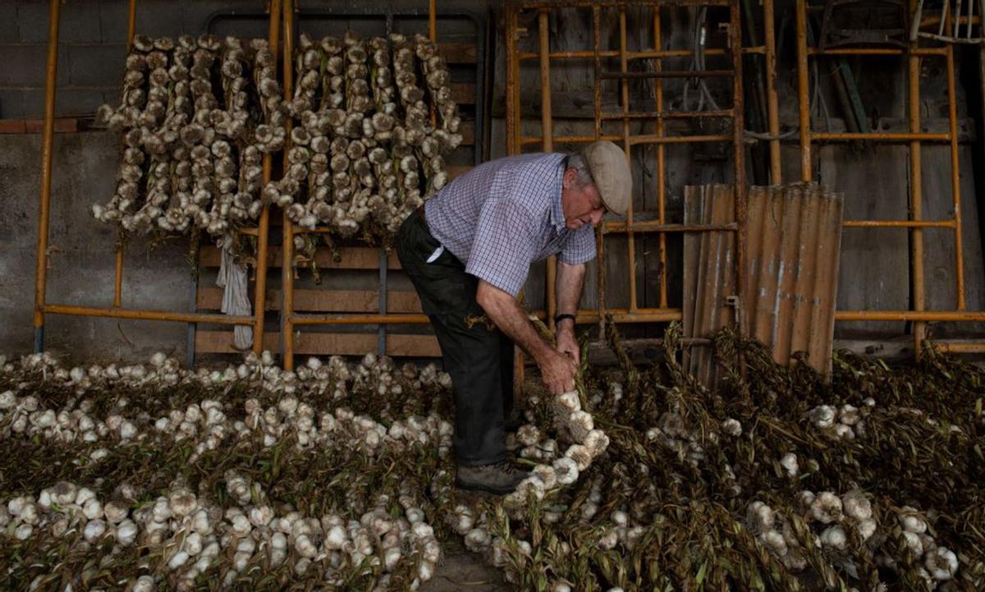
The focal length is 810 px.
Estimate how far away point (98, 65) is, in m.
4.520
